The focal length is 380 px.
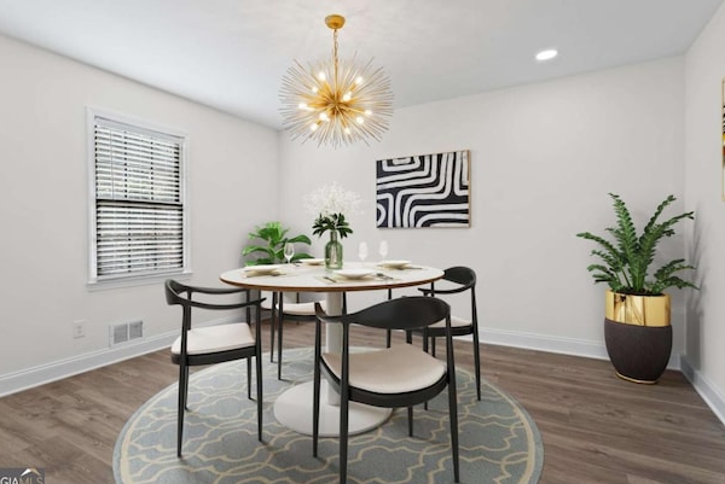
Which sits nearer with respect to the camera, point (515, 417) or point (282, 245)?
point (515, 417)

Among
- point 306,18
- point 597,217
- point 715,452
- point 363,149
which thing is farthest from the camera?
point 363,149

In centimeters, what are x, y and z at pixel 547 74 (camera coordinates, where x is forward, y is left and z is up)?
(355, -173, 157)

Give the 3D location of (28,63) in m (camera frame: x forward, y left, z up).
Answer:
(2.82, 2.55, 1.37)

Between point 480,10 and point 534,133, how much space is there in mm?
1650

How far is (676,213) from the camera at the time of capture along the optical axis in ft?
10.7

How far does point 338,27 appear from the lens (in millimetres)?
2599

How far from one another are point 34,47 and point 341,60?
238 cm

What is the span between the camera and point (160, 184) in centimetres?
384

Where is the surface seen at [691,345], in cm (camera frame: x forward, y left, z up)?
(307, -259, -82)

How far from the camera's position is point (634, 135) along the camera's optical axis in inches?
133

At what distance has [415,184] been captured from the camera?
438 cm

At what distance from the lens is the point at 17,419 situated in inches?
92.1

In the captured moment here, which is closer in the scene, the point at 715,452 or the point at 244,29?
the point at 715,452

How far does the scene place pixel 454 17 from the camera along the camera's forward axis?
8.44 ft

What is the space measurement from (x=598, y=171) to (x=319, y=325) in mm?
3097

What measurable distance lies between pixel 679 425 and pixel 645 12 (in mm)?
2638

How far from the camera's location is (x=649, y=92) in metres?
3.32

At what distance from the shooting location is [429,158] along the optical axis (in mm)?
4289

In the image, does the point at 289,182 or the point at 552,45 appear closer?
the point at 552,45

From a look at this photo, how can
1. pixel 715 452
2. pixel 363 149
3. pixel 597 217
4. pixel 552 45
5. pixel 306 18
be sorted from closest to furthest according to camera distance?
pixel 715 452, pixel 306 18, pixel 552 45, pixel 597 217, pixel 363 149

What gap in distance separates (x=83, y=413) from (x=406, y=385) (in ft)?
7.14

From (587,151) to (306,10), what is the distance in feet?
9.14
